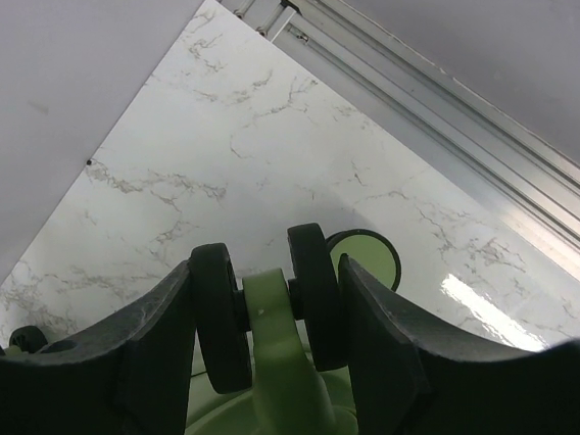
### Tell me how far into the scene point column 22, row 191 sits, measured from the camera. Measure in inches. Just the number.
13.5

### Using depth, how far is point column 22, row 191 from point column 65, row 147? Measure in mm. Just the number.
54

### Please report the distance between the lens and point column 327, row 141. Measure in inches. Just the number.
12.8

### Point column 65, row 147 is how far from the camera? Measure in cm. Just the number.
34.7

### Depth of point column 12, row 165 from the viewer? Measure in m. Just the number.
0.315

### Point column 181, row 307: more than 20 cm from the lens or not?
no

